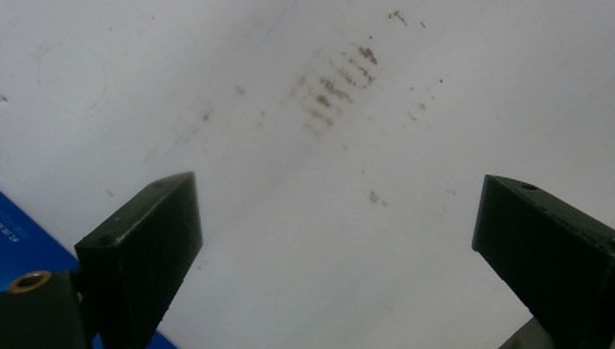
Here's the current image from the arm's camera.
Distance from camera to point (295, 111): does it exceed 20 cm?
Yes

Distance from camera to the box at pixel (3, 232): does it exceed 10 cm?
Yes

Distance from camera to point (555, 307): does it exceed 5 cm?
Yes

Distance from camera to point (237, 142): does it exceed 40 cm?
No

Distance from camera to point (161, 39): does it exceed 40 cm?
No

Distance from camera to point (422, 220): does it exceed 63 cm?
No

